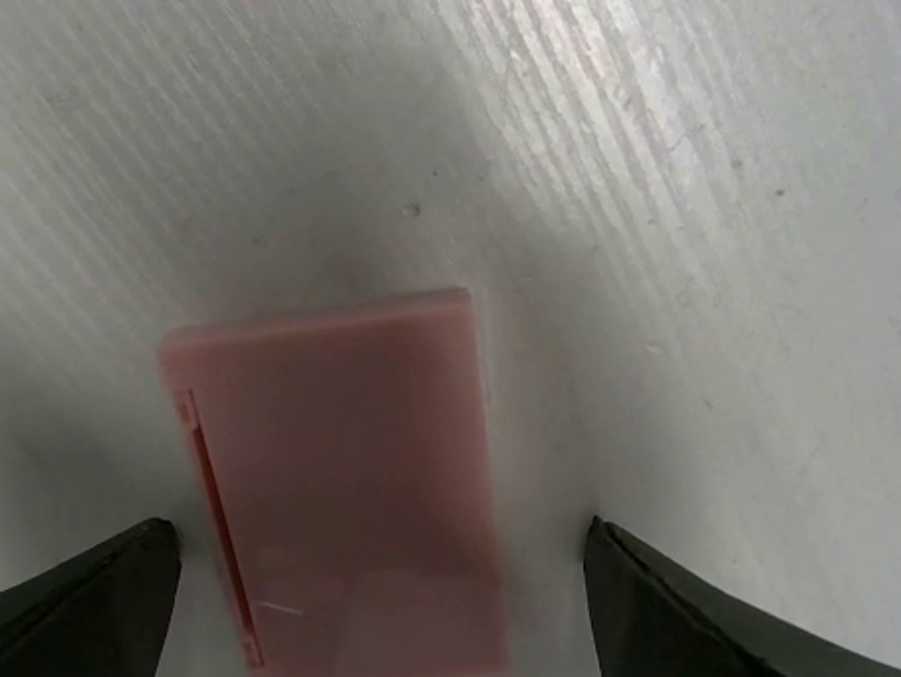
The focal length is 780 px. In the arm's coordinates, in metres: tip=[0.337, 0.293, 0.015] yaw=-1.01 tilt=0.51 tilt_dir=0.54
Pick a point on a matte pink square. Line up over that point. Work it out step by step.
Matte pink square: at (336, 423)
Where the gripper would land: (380, 537)
Gap right in the image ≈ -0.007 m
Gap up in the image ≈ 0.027 m
Image right, in the arm's axes = (cos(yaw), sin(yaw)) = (cos(-1.01), sin(-1.01)) = (0.532, -0.847)
Image up, in the arm's axes = (-sin(yaw), cos(yaw)) = (0.847, 0.532)
Move = gap right × image right + gap up × image up = -0.007 × (0.532, -0.847) + 0.027 × (0.847, 0.532) = (0.019, 0.020) m
New position = tip + move = (0.337, 0.293) + (0.019, 0.020) = (0.356, 0.313) m
Length of the move = √(0.019² + 0.020²) = 0.028 m
Lined up to begin with (within 0.02 m)? 0.028 ≥ 0.02, so no
